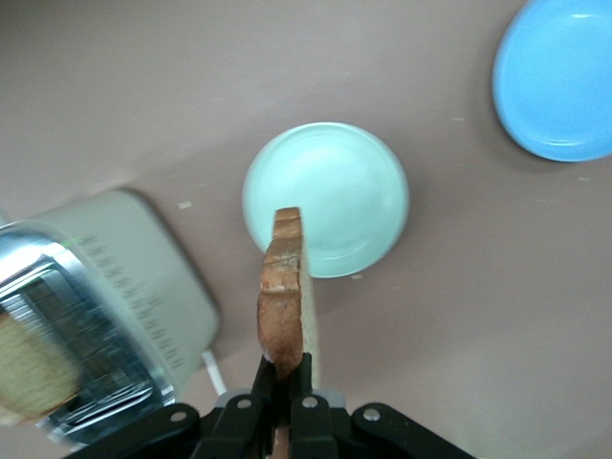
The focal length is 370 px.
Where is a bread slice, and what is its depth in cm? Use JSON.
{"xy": [285, 303], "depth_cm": 13.8}
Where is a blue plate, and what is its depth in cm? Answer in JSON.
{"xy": [553, 62], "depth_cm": 41.4}
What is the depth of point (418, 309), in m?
0.528
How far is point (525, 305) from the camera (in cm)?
51.7
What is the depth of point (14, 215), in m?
0.512
